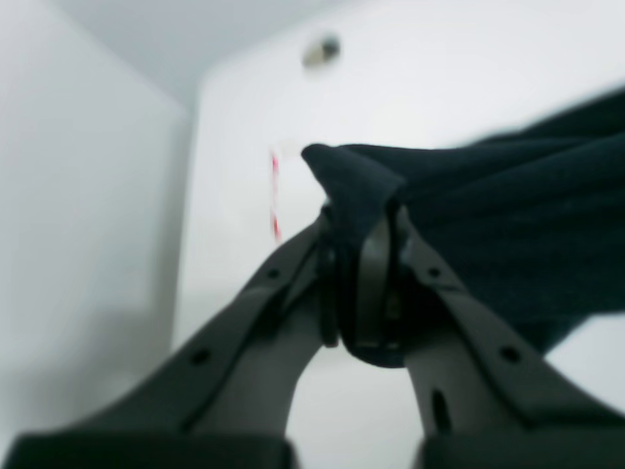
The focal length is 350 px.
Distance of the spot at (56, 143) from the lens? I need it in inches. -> 20.5
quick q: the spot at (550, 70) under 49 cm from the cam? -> Yes.
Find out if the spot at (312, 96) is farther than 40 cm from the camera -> Yes.
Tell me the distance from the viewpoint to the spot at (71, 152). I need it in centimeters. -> 53.6
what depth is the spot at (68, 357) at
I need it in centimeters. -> 49.5
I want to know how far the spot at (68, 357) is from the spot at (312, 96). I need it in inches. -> 18.6
